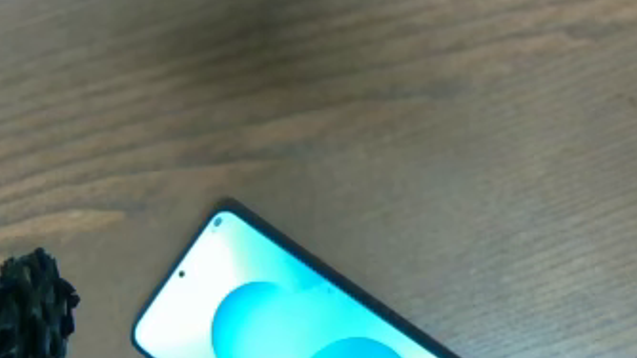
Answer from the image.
Pointing the TCP at the phone located at (288, 351) means moving it in the image down.
To bring the tool in line with the phone located at (288, 351), nudge it left.
The camera sees the phone located at (288, 351) at a depth of 27 cm.
